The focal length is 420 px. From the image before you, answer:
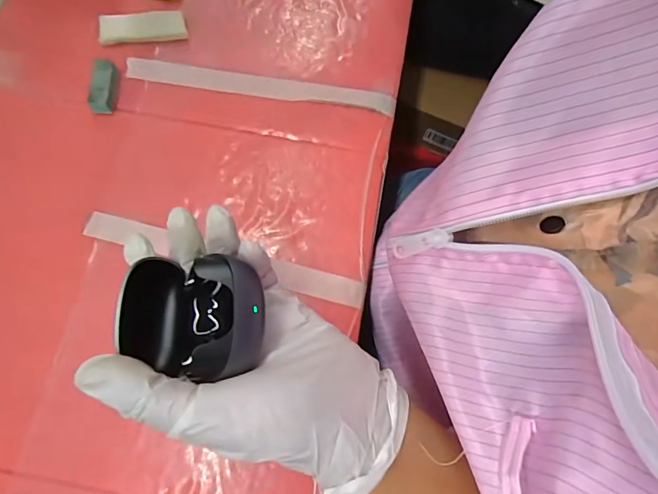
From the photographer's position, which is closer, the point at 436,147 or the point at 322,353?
the point at 322,353

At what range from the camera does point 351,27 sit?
373mm

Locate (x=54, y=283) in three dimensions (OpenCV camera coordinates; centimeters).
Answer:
(-19.8, 2.6, 30.5)

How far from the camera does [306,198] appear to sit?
1.072 ft

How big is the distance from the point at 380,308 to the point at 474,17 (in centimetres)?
48.1

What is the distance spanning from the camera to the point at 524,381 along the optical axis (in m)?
0.184

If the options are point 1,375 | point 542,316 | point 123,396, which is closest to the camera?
point 123,396

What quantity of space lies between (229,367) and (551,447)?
0.128 m

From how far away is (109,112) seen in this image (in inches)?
13.08

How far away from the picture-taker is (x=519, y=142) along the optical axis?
195 mm

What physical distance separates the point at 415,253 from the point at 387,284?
4.56 inches

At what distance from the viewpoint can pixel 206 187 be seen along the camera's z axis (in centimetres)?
32.5

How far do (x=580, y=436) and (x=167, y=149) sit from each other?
1.039 ft

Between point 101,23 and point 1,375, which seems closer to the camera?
point 1,375

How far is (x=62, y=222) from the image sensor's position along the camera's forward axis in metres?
0.315

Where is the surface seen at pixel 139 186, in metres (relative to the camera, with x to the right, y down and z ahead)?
(-0.145, -0.046, 0.324)

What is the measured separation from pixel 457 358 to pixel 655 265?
9.0 cm

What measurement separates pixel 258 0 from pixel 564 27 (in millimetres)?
284

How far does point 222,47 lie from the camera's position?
354 mm

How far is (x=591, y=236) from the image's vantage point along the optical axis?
0.624ft

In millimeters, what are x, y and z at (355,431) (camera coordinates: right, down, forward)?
(11, 76, 176)

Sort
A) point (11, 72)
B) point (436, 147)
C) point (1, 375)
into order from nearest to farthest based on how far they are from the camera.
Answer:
point (1, 375) → point (11, 72) → point (436, 147)
